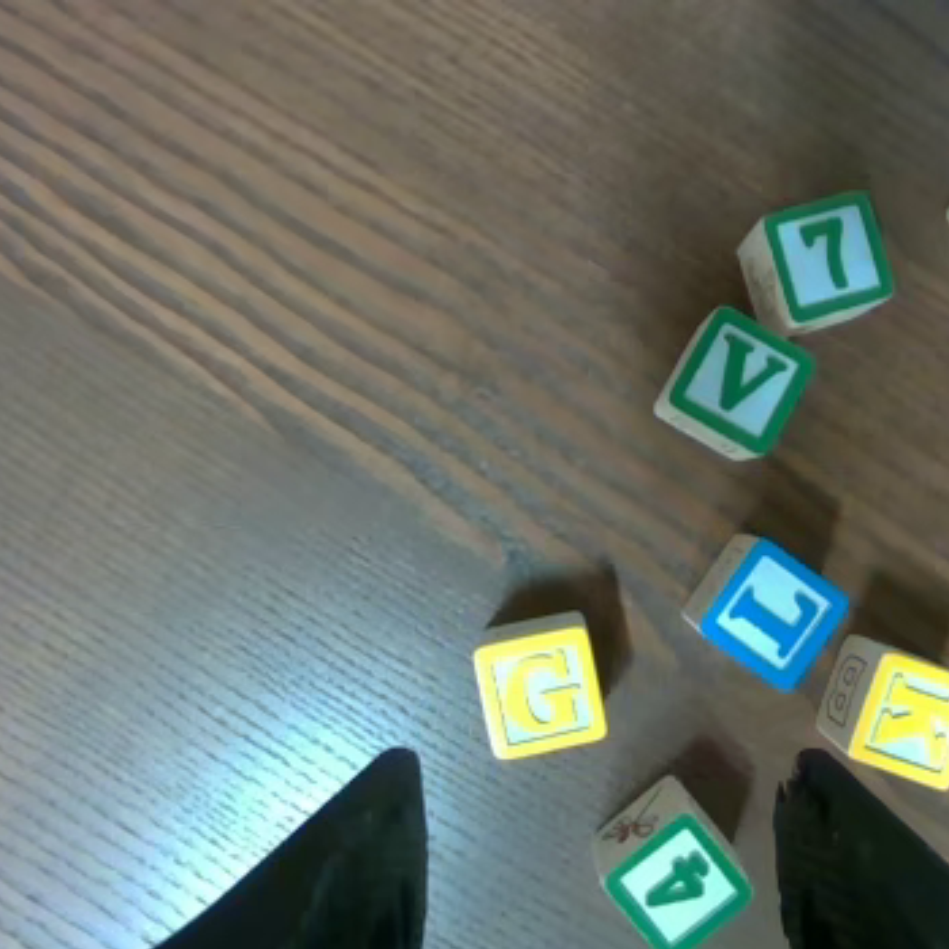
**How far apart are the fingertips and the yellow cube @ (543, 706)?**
Approximately 0.134 meters.

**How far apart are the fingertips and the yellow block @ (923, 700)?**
Approximately 0.164 meters.

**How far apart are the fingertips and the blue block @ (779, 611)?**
Approximately 0.143 meters.

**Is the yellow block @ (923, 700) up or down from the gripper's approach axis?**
Down.

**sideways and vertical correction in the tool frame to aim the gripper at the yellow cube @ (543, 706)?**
Left 0.013 meters; down 0.078 meters.

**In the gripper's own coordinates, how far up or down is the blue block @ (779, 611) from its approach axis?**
Down 0.058 meters.

